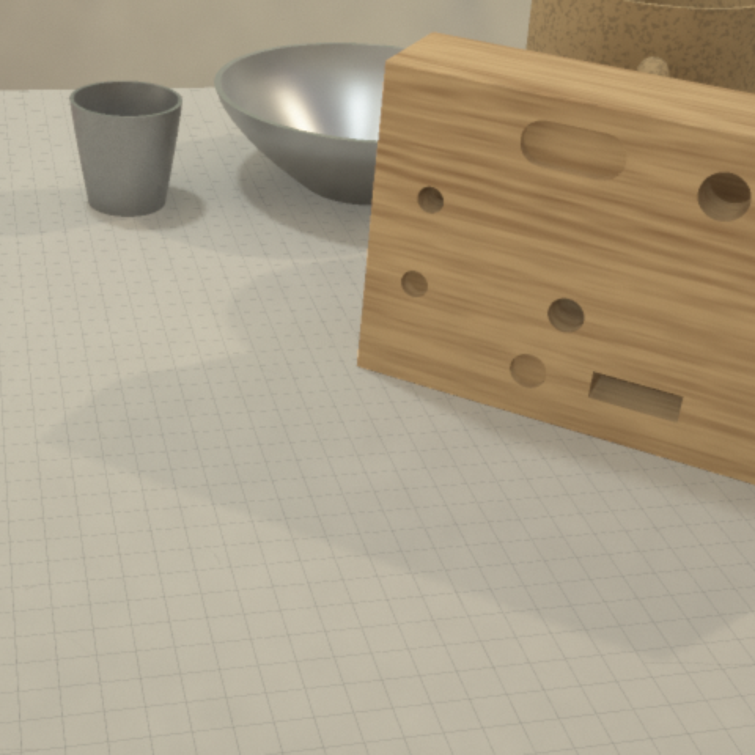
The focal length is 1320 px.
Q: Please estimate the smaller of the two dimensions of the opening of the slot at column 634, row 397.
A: 9 mm
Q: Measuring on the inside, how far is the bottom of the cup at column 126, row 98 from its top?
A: 39 mm
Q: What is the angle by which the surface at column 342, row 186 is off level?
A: 42 deg
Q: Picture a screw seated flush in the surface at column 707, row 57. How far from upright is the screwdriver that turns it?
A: 89 deg
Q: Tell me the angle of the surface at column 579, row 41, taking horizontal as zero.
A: 89 deg
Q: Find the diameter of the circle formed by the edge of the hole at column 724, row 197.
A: 15 mm
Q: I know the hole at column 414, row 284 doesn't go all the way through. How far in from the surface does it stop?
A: 6 mm
